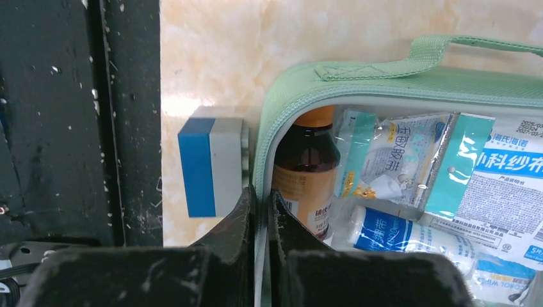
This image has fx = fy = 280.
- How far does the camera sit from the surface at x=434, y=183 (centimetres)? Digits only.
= 19.5
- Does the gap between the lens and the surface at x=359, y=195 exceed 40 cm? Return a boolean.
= False
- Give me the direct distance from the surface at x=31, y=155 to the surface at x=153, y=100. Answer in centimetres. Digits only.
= 9.8
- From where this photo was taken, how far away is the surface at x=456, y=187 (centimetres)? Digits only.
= 19.2
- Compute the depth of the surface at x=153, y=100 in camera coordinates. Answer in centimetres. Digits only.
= 19.3
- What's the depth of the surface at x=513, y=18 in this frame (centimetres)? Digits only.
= 17.6
